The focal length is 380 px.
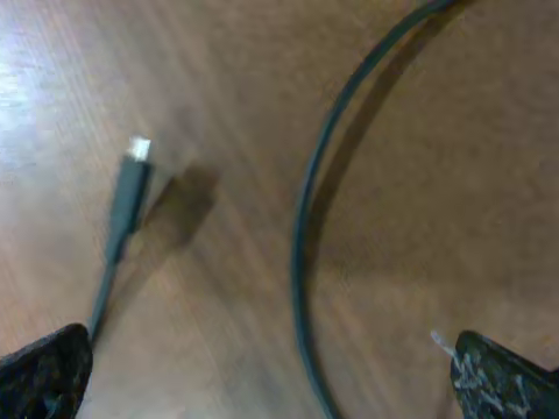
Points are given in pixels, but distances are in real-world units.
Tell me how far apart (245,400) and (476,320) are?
0.266 ft

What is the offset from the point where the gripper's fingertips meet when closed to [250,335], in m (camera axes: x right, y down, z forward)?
(-0.008, 0.008, 0.032)

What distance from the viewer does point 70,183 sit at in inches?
5.24

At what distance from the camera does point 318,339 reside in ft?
0.414

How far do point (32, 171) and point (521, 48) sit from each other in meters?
0.177

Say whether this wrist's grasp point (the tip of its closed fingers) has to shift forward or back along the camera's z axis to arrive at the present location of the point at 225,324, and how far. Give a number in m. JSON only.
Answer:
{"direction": "forward", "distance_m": 0.033}

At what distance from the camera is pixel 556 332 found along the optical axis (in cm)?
12.3

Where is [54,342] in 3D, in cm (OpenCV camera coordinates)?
(-4.8, 2.8, 7.9)

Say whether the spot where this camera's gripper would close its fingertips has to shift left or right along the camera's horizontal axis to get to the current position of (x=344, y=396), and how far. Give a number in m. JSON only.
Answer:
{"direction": "right", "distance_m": 0.023}

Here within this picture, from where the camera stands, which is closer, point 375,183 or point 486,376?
point 486,376

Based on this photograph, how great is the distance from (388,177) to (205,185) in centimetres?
6.3

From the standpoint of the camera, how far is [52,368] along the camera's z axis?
79 millimetres

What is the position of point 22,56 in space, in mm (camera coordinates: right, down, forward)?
(-95, -57, 137)

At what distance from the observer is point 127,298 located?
0.425 feet

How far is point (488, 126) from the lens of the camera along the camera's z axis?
0.421 ft

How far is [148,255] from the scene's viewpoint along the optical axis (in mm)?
130

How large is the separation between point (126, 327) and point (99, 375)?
0.019 m

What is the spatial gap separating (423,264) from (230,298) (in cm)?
6.6

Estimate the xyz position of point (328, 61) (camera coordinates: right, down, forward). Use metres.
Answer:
(0.017, -0.052, 0.132)

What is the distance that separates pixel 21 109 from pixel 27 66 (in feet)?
0.053

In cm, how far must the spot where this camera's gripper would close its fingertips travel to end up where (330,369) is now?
4.0

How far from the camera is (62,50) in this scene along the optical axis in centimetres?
13.6

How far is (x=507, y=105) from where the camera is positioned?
0.422ft

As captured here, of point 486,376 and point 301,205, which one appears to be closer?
point 486,376
